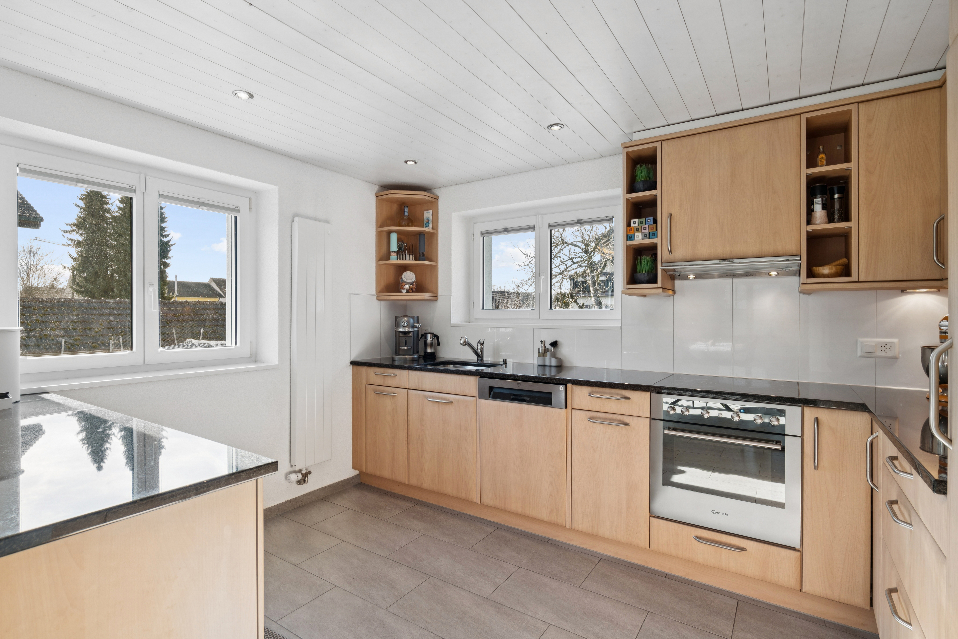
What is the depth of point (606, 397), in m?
2.265
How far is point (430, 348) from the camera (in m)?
3.321
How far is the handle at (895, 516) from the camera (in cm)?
124.1
